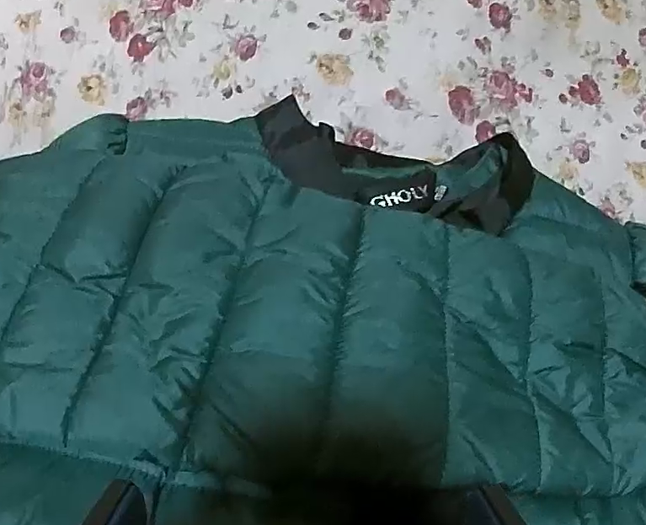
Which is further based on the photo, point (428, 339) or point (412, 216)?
point (412, 216)

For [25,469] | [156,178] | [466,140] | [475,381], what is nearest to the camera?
[25,469]

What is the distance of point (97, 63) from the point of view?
0.353 m

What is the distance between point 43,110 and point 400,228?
286mm

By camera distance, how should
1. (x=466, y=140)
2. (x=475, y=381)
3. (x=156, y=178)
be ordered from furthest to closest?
1. (x=466, y=140)
2. (x=156, y=178)
3. (x=475, y=381)

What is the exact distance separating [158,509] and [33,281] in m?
0.120

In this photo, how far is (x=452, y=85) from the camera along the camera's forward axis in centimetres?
35.5

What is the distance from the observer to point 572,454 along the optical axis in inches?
8.13

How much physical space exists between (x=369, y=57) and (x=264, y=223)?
0.585ft

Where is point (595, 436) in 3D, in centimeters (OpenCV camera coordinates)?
(13.4, 7.8, 21.8)

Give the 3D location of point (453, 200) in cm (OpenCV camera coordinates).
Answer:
(7.9, -4.0, 31.0)

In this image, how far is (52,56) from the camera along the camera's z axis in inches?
13.91

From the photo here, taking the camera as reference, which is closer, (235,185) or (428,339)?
(428,339)

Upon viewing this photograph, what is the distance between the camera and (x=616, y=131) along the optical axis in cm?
37.1

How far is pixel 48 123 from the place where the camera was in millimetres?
351

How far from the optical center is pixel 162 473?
18.3cm

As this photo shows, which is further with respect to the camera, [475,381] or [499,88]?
[499,88]

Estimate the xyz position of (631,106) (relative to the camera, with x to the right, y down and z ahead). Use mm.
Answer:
(258, -144, 374)

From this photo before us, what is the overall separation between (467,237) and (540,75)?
0.603 feet

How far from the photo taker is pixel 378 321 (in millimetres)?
224

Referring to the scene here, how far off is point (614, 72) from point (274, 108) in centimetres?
28.3

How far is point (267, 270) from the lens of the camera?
23.4 centimetres

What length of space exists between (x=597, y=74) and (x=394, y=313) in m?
0.300
